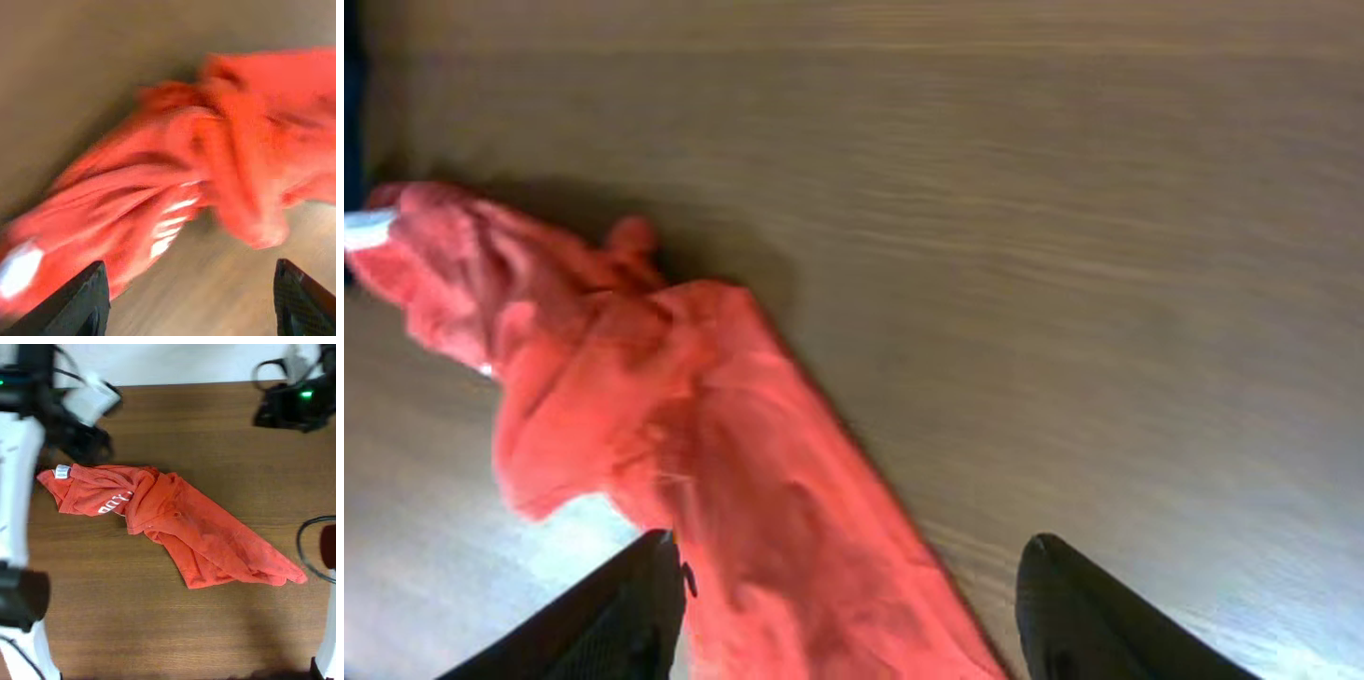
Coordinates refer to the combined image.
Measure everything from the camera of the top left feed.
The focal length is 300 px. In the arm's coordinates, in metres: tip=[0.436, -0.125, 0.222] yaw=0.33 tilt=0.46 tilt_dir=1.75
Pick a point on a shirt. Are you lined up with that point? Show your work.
Shirt: pixel (268, 159)
Going straight down, the gripper lands at: (177, 206)
Offset right in the image: about 0.081 m
Offset up in the image: about 0.041 m
Image right, in the arm's axes = (cos(yaw), sin(yaw)) = (cos(0.33), sin(0.33)) = (0.946, 0.324)
Image up, in the arm's axes = (-sin(yaw), cos(yaw)) = (-0.324, 0.946)
Move = offset right * image right + offset up * image up = 0.081 * (0.946, 0.324) + 0.041 * (-0.324, 0.946) = (0.063, 0.065) m
Target = tip + move = (0.436, -0.125) + (0.063, 0.065) = (0.499, -0.060) m
Distance to move = sqrt(0.063^2 + 0.065^2) = 0.091 m
Lined up (within 0.02 m)? 0.091 >= 0.02, so no
